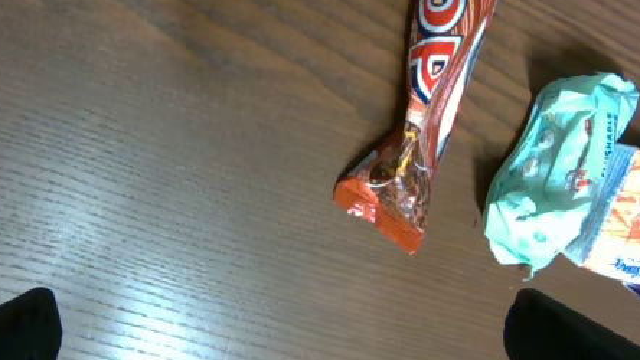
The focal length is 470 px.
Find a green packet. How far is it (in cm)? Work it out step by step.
Position in the image: (548, 177)
Edge pixels: (509, 263), (597, 74)
Apparent span = √((597 − 509)² + (263 − 74)²) = 208 px
Physical span ≈ 10.8 cm
Distance = focal length × physical span ÷ apparent span = 470 × 10.8 ÷ 208 = 24.4 cm
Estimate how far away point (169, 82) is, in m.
0.225
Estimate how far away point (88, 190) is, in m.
0.229
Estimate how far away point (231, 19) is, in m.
0.225
